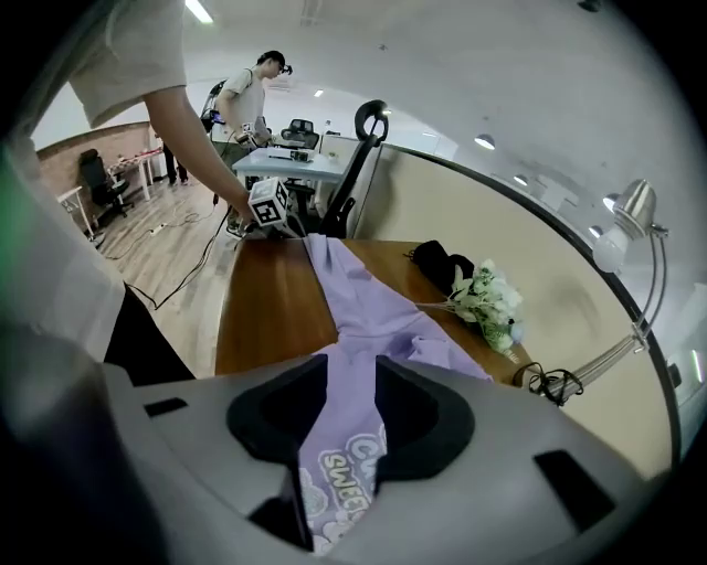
Prompt: Where in the image do you see a printed cloth, and how far from the camera (in m)?
Response: x=355, y=321, 0.23 m

